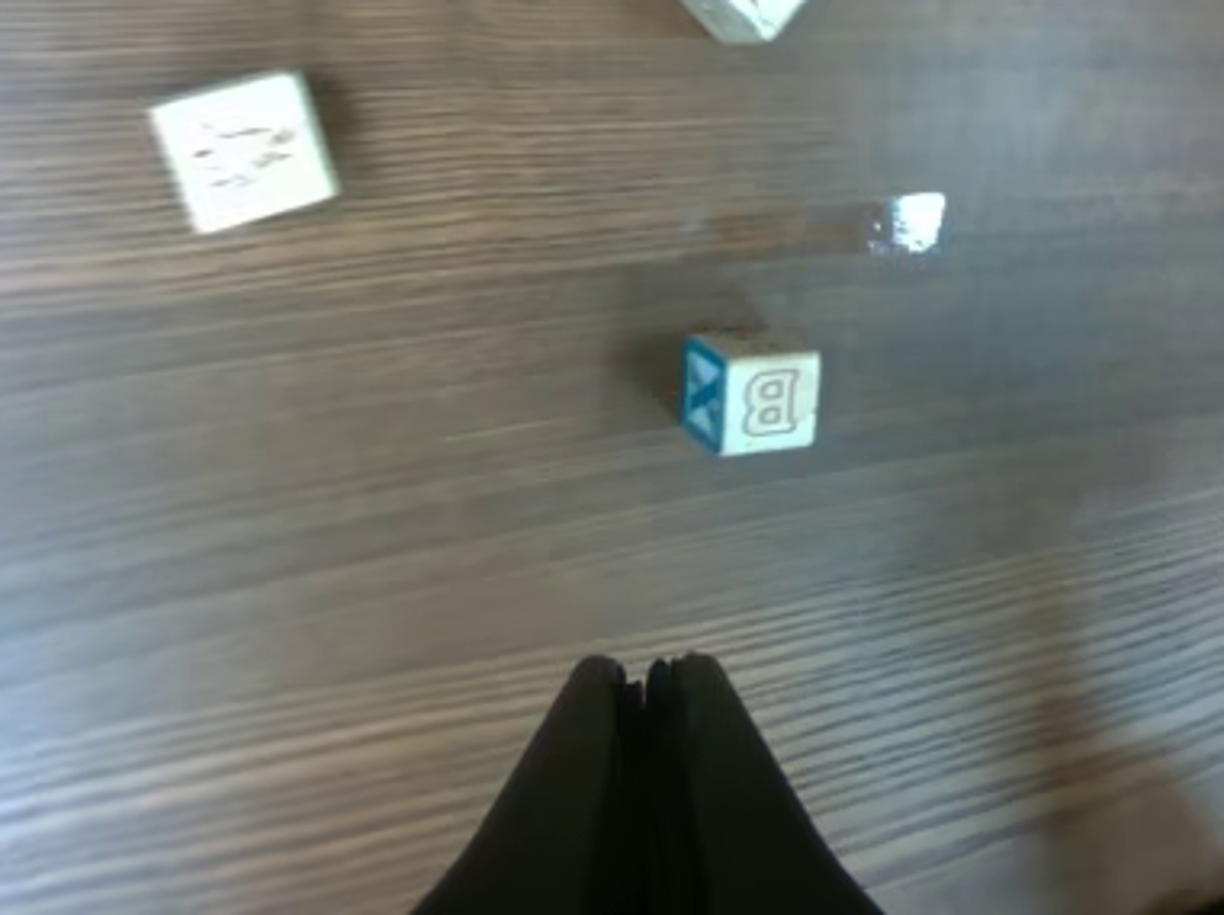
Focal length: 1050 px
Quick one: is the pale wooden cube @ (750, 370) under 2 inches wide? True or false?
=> True
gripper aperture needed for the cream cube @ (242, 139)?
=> 1.3 inches
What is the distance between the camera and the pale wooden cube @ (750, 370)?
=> 11.6 inches
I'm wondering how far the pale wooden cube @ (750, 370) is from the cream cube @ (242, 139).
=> 5.7 inches
